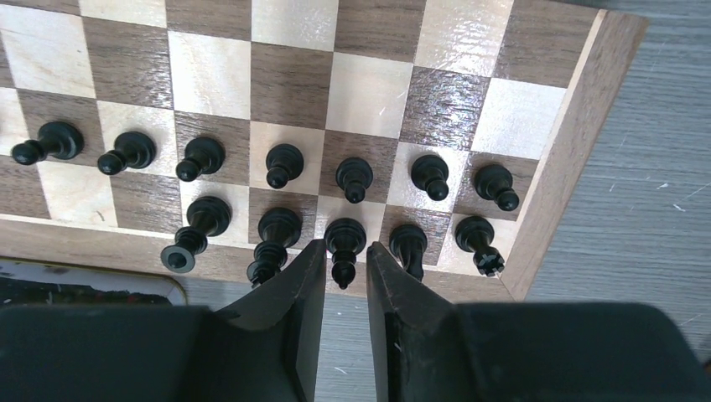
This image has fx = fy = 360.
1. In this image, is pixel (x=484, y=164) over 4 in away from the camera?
yes
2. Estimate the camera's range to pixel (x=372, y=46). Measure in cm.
Depth: 13.4 cm.
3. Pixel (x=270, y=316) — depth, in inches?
Roughly 2.8 in.
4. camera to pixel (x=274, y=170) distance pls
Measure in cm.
The depth is 13.4 cm.
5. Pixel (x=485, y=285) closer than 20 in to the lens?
yes
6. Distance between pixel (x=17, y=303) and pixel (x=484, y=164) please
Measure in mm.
About 239 mm, straight-line.
